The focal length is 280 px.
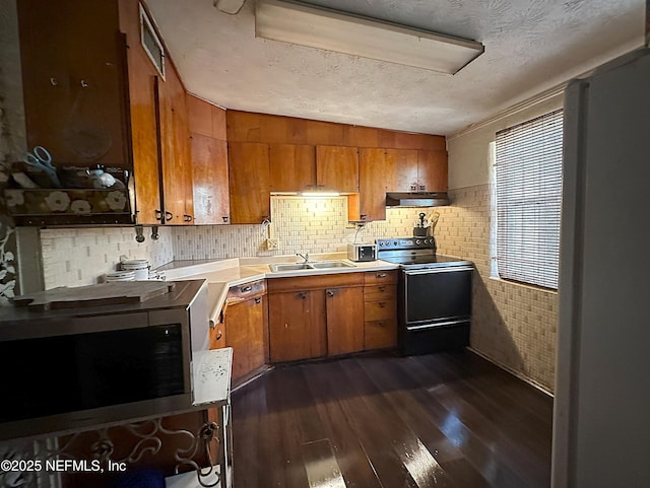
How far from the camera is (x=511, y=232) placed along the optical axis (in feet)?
8.26

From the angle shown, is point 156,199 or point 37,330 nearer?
point 37,330

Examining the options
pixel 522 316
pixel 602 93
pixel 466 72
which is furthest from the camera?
pixel 522 316

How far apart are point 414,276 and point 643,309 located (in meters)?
2.26

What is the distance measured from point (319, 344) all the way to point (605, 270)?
7.86 feet

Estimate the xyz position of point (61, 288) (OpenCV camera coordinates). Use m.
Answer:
(-0.94, 0.16, 1.01)

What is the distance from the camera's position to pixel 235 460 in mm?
1634

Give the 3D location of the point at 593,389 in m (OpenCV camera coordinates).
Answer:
(0.64, 0.34, 0.67)

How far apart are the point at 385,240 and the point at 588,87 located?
8.94 ft

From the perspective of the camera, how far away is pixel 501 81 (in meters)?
1.98

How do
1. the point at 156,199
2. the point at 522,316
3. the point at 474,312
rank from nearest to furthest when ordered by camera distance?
1. the point at 156,199
2. the point at 522,316
3. the point at 474,312

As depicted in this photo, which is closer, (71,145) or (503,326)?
(71,145)

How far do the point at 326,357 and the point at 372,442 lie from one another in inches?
42.8

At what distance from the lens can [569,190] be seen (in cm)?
71

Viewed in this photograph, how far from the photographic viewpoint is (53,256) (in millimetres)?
1115

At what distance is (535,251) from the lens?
7.49 feet

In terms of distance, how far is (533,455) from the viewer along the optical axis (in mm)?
1621

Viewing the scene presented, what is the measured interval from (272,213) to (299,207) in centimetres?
30

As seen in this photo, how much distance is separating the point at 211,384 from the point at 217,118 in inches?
88.7

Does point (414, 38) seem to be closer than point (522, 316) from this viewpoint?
Yes

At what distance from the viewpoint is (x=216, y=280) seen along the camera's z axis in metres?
2.31

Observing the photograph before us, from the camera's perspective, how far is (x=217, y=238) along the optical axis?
2.93m

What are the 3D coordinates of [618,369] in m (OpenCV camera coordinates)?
(0.64, 0.27, 0.61)
